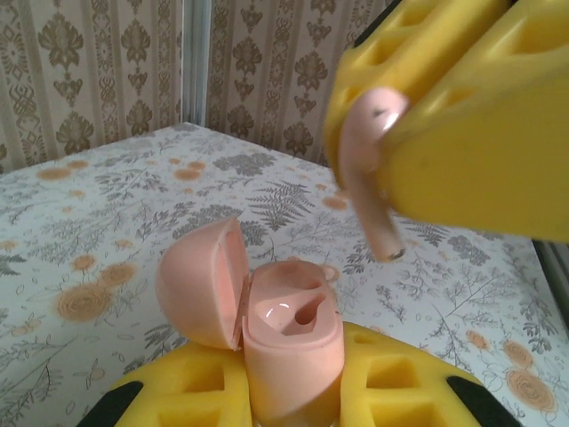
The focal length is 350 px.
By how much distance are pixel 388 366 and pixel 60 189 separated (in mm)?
504

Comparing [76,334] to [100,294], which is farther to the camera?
[100,294]

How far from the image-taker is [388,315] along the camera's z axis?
0.354m

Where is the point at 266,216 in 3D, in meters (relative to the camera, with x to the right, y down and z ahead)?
(-0.029, 0.004, 0.481)

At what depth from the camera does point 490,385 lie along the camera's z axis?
0.980 feet

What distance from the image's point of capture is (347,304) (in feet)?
1.171

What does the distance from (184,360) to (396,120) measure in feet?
0.200

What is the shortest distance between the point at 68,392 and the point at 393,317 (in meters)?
0.284

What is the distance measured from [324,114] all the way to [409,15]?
2.062 feet

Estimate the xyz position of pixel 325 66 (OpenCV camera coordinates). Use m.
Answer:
(0.073, -0.280, 0.654)

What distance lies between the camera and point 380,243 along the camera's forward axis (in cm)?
6.5

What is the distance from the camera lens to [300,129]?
0.727 meters

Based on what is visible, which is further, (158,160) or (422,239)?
(158,160)

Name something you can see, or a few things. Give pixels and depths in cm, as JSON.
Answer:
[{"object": "pale pink earbud", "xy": [369, 160], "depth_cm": 6.1}, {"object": "pale pink charging case", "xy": [290, 347], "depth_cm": 6.1}]

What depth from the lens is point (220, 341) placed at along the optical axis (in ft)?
0.217

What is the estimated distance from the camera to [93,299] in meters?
0.308

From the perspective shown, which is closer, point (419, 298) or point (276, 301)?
point (276, 301)

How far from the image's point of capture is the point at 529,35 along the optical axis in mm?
54
